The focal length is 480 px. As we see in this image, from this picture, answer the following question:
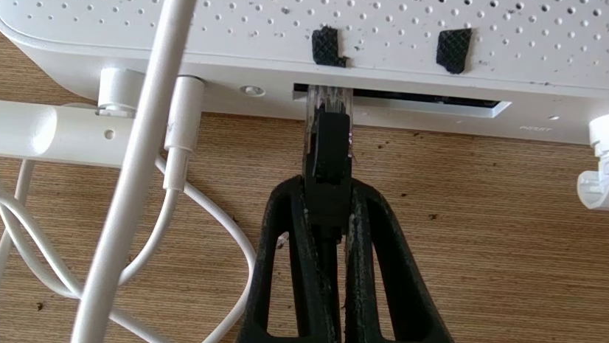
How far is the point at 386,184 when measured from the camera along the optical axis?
0.518ft

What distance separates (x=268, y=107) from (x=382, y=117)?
0.036 m

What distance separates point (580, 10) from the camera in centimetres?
12.9

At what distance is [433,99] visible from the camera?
14.4 cm

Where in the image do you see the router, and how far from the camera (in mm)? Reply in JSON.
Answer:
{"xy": [372, 9], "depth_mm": 129}

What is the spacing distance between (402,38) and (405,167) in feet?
0.152

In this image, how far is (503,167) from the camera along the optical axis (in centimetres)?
16.1

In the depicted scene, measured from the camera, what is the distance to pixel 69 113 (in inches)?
5.21

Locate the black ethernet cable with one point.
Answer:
[328, 157]

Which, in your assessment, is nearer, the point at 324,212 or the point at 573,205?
the point at 324,212

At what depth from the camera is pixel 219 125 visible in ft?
0.533

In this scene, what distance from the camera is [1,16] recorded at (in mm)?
127

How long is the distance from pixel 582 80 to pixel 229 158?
103mm

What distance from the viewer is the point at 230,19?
0.128 metres

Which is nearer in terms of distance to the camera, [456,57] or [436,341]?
[436,341]

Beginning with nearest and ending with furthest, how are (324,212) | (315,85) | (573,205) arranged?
(324,212), (315,85), (573,205)

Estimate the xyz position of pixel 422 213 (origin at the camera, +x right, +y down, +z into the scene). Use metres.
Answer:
(0.038, 0.014, 0.156)

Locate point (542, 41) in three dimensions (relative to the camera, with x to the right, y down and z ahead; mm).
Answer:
(61, -33, 128)
